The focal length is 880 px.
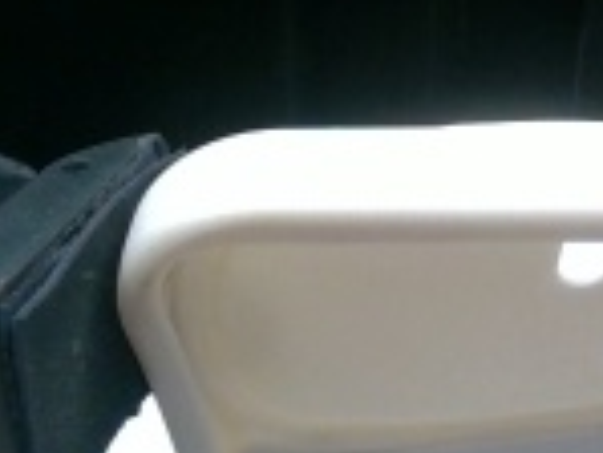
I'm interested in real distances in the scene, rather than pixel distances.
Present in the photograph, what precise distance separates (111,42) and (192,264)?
1.245m

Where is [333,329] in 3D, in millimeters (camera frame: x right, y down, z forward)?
(3, 10, 88)

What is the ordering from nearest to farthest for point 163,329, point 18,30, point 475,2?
point 163,329 → point 18,30 → point 475,2

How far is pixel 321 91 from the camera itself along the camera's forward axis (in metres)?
1.531

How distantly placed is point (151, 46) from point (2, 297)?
1.282 m

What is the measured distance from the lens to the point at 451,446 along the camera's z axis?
3.82 inches

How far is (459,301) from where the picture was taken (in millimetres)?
86

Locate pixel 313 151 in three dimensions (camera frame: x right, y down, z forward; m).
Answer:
(0.001, -0.007, 0.078)

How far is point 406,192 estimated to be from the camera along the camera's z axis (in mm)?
73

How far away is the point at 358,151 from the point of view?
0.254 feet

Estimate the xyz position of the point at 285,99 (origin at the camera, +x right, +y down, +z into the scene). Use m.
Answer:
(-0.023, -0.216, 1.490)

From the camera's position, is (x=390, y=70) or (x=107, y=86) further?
(x=390, y=70)

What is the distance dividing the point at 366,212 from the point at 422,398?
29 mm

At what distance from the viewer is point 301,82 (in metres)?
1.502

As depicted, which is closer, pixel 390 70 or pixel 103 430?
pixel 103 430

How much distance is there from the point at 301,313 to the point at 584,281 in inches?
1.11

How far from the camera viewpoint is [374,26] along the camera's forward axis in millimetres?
1543

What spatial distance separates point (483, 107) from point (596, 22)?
0.281m

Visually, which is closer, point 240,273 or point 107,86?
point 240,273

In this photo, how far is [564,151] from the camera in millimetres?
76

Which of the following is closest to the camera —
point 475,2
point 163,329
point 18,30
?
point 163,329

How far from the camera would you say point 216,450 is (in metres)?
0.093

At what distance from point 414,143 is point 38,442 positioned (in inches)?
1.55
